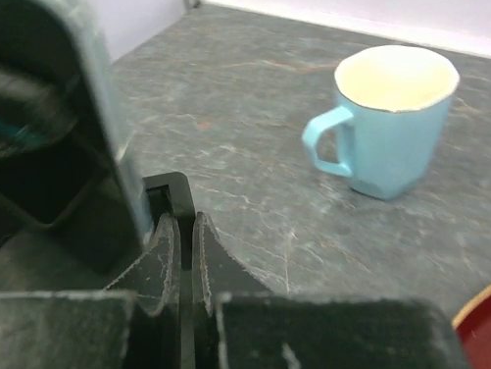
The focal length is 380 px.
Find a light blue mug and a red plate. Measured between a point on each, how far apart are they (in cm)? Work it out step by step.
Light blue mug: at (396, 89), depth ~ 30.9 cm
Red plate: at (483, 323), depth ~ 24.8 cm
Offset across the image ~ 16.7 cm
Depth offset = 30.9 - 24.8 = 6.1 cm
Distance = sqrt(offset across the image**2 + depth offset**2) = sqrt(16.7**2 + 6.1**2) = 17.8 cm
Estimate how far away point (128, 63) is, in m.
0.635
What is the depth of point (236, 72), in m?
0.539
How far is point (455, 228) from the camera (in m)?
0.306
